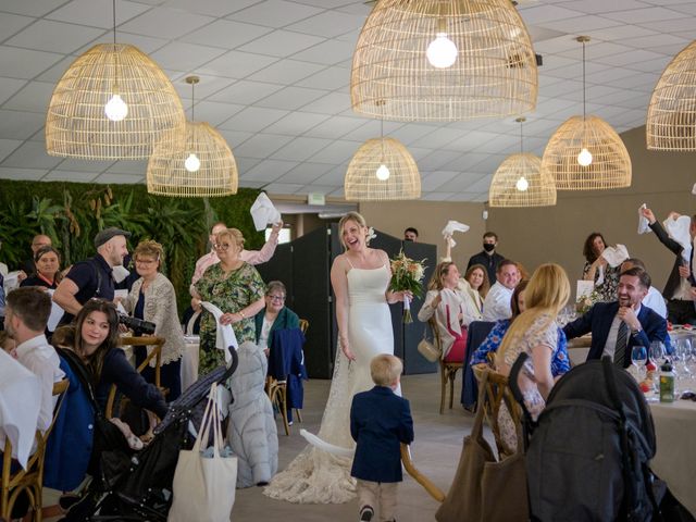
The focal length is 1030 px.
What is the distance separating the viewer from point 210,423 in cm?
488

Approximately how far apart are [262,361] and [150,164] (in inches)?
175

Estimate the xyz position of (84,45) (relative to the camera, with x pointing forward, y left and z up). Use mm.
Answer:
(9117, 2332, 1909)

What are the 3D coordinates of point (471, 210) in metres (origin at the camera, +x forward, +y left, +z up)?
(18.66, -2.23, 0.92)

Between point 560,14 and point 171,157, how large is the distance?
4033mm

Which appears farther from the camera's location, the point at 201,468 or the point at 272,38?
the point at 272,38

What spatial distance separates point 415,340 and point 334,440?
5893 millimetres

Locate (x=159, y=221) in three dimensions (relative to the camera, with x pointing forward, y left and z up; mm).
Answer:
(13375, 2448, 515)

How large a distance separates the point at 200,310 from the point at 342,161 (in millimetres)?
6767

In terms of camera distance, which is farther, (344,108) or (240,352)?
(344,108)

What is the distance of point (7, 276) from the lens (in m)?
9.76

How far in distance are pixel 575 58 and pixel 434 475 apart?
6.61m

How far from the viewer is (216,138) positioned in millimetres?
10555

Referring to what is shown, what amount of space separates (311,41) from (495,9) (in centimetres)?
541

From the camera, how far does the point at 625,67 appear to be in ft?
40.7

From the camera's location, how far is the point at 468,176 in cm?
1692

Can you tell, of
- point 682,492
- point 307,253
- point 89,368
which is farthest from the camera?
point 307,253

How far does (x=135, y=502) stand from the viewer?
4.85m

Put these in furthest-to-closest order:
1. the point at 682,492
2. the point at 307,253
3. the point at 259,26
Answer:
1. the point at 307,253
2. the point at 259,26
3. the point at 682,492

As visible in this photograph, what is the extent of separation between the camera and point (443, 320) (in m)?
9.21

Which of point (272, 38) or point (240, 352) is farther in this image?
point (272, 38)

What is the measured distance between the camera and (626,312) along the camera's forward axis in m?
5.52

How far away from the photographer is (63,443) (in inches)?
189
